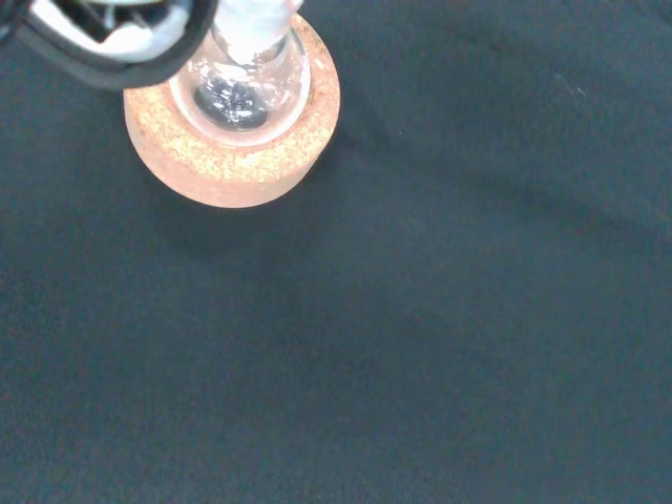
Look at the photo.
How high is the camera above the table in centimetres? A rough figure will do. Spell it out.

twenty-four centimetres

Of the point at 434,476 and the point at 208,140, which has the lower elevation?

the point at 434,476

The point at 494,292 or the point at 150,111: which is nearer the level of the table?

the point at 494,292

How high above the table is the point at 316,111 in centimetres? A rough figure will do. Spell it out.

three centimetres

